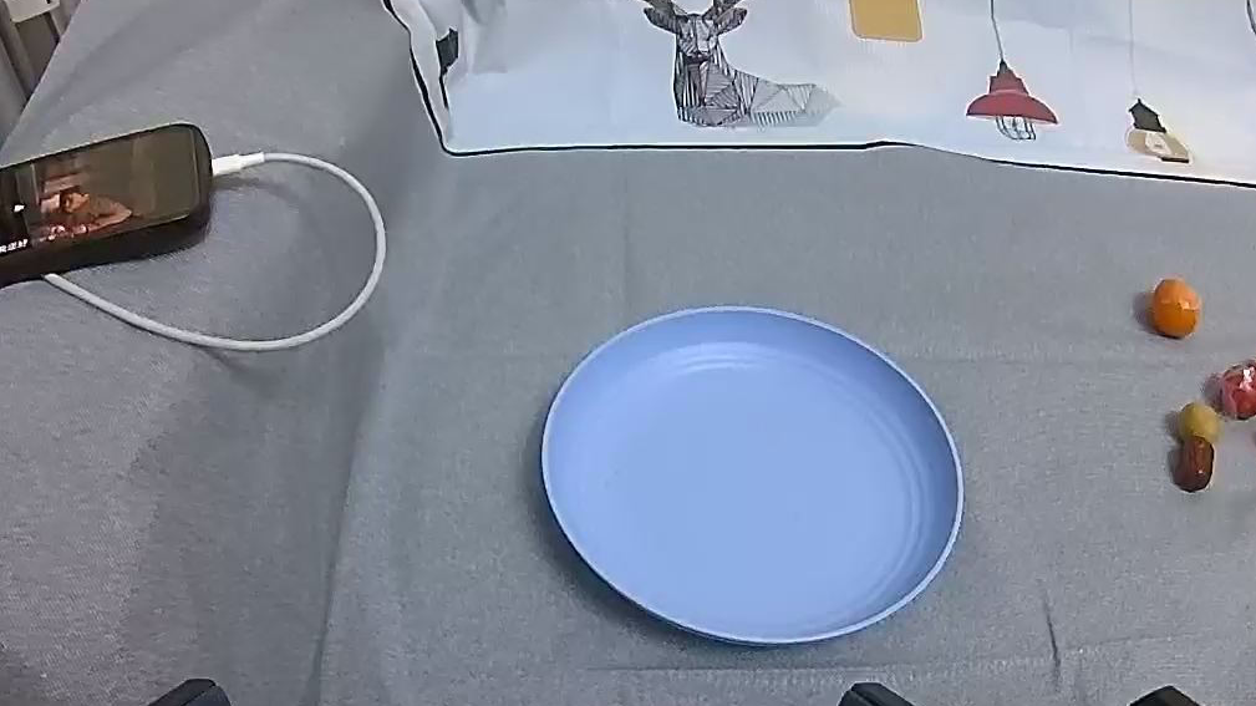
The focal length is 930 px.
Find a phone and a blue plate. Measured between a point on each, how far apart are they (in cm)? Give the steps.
Phone: pixel (135, 194), depth ~ 32.9 cm
Blue plate: pixel (743, 470), depth ~ 43.4 cm
Offset across the image ~ 27.8 cm
Depth offset = 43.4 - 32.9 = 10.5 cm
Total distance = sqrt(offset across the image**2 + depth offset**2) = sqrt(27.8**2 + 10.5**2) = 29.7 cm
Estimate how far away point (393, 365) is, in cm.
49.3
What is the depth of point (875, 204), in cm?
56.7
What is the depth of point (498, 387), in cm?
48.3
